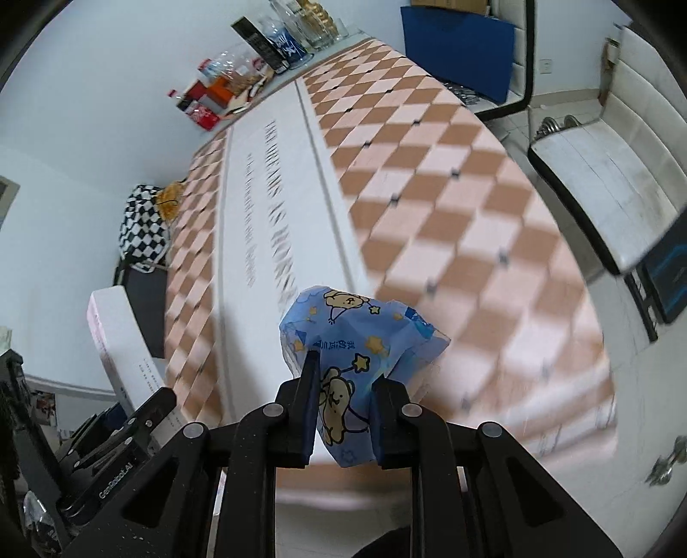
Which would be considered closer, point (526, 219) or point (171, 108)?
point (526, 219)

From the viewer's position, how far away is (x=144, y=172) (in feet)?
3.165

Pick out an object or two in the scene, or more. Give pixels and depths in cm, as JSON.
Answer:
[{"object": "crumpled blue wrapper", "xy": [348, 344], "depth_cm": 11.6}]

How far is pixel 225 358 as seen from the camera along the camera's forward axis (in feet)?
1.247

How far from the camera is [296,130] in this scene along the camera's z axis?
46.5 cm

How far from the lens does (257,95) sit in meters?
0.652

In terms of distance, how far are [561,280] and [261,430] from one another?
28.3cm

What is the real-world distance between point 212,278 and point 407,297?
0.356 metres

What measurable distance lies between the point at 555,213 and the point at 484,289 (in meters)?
1.026

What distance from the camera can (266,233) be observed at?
0.406m

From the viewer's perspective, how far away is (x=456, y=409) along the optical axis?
220 mm

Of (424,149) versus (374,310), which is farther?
(424,149)

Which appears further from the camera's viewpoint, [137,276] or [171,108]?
[137,276]

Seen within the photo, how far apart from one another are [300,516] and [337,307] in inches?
13.27

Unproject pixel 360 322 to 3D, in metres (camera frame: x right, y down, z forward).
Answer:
(0.009, 0.014, 0.119)

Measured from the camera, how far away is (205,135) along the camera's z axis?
29.66 inches

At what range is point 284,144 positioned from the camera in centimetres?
46.6

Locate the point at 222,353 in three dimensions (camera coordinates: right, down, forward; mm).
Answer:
(-189, 99, 386)
